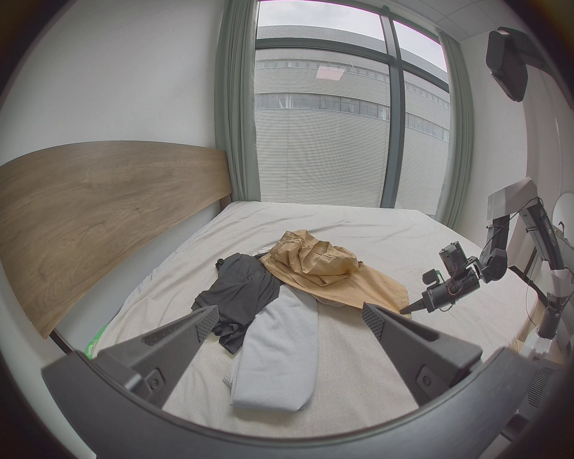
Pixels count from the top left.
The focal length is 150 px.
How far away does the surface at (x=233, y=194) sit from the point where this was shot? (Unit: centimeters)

approx. 139.7 centimeters

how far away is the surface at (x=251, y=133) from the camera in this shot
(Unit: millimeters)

approx. 1161 millimeters

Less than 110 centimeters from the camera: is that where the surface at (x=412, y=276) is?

yes

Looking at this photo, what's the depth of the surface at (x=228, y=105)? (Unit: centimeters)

approx. 105.4 centimeters

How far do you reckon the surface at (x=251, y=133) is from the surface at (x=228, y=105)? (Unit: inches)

approx. 13.0 inches

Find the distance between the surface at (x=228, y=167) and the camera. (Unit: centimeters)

approx. 130.3 centimeters

